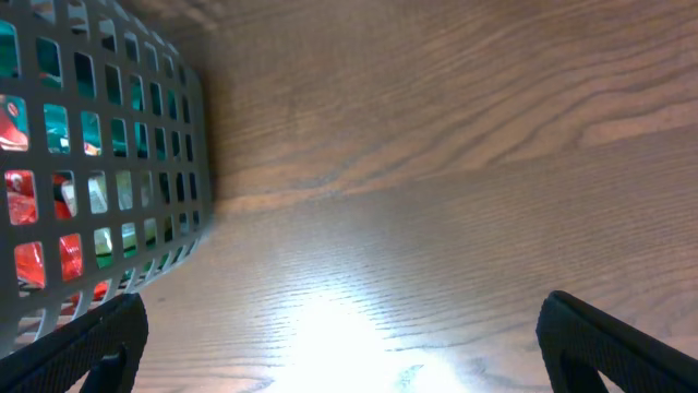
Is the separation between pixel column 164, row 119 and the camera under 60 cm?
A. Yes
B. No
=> A
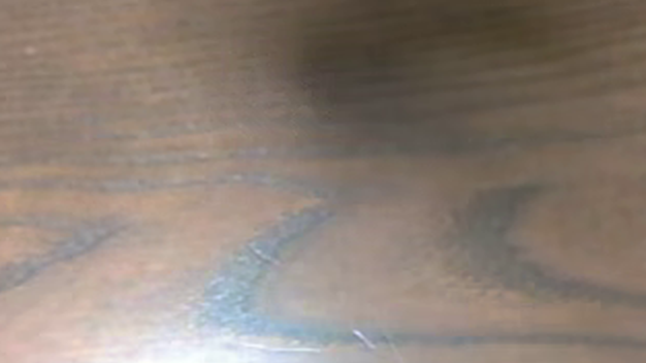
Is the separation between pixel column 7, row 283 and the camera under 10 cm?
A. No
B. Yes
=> A
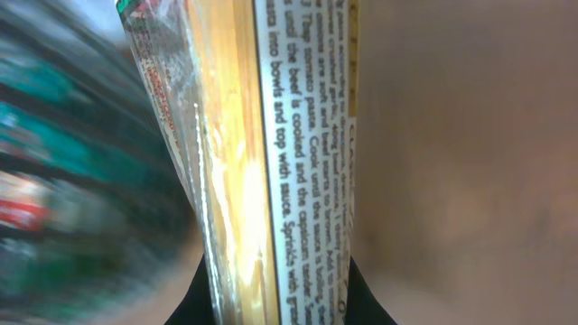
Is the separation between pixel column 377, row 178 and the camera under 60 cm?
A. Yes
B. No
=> A
